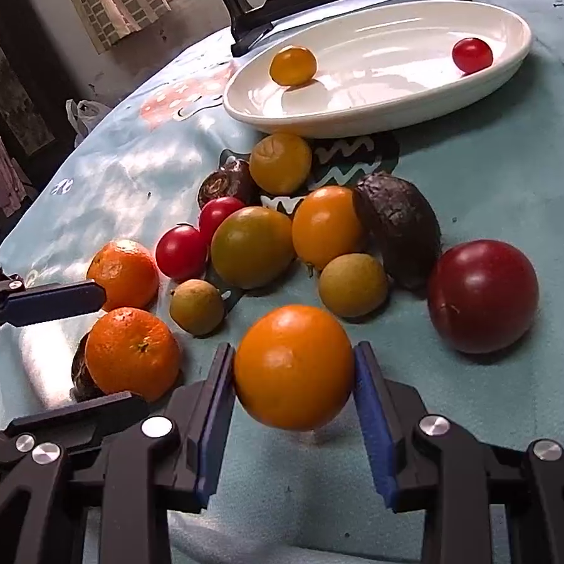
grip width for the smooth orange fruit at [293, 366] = 3.5 centimeters
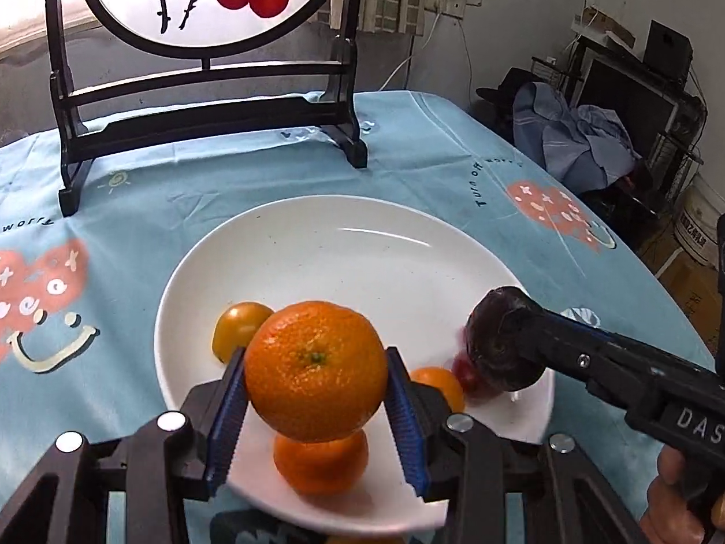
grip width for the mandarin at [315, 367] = 4.2 centimeters
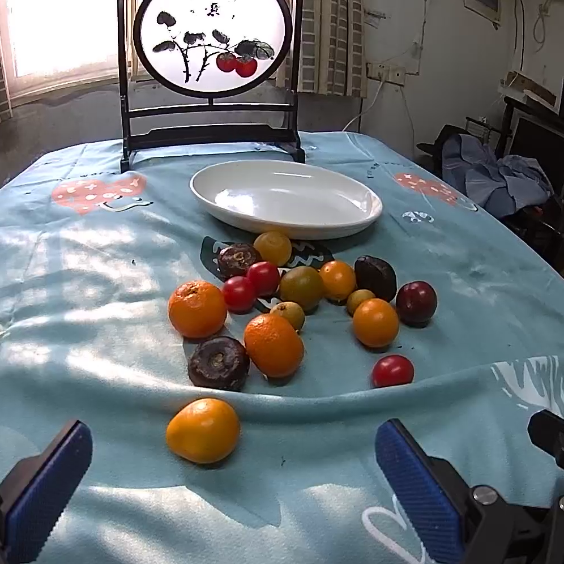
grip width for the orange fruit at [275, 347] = 3.4 centimeters
